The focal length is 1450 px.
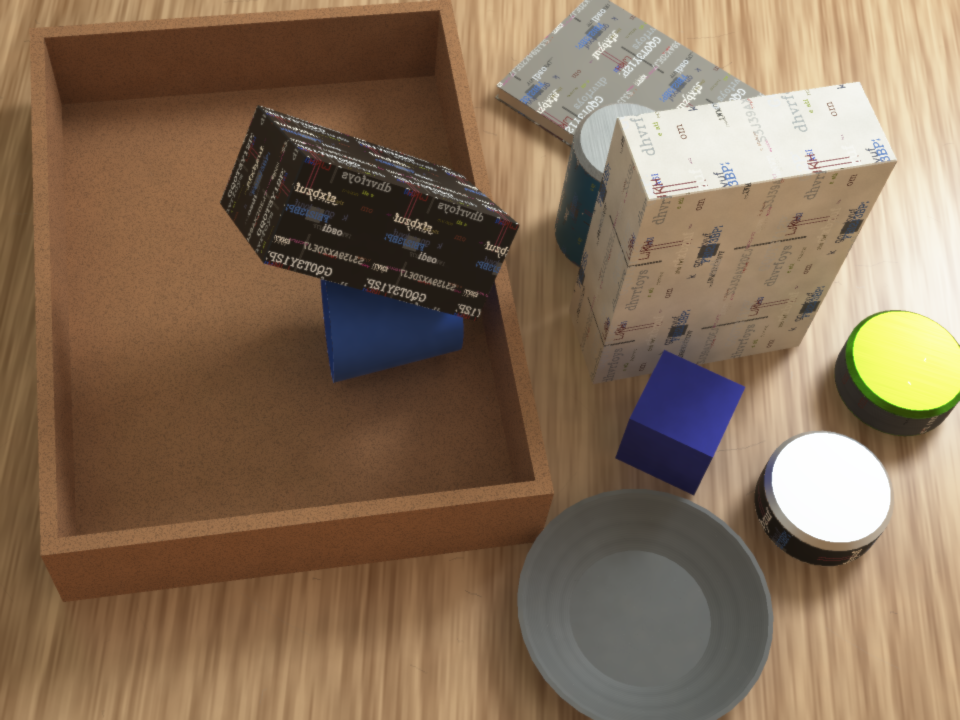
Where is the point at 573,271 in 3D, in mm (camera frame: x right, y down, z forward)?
(67, -64, 1042)

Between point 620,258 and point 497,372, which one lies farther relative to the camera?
point 497,372

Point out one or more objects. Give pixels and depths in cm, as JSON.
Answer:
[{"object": "box", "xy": [724, 226], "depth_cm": 85.6}]

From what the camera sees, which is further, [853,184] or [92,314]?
[92,314]

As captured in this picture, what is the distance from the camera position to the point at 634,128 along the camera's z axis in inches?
32.92

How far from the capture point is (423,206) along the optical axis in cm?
85.4

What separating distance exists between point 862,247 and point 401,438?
37.8 cm

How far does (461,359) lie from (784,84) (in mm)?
367

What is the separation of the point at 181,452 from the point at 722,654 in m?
0.369

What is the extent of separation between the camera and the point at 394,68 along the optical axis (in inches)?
43.45

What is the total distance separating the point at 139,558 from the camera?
852 millimetres

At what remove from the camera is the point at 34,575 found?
89.8cm

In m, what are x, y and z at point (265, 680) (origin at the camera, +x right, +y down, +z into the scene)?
(-0.130, 0.194, 0.876)

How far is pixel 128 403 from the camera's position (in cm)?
95.8

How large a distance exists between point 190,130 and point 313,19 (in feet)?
0.409

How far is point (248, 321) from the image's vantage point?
0.997 m

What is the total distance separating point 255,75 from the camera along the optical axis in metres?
1.085

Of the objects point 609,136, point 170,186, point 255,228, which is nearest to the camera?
point 255,228
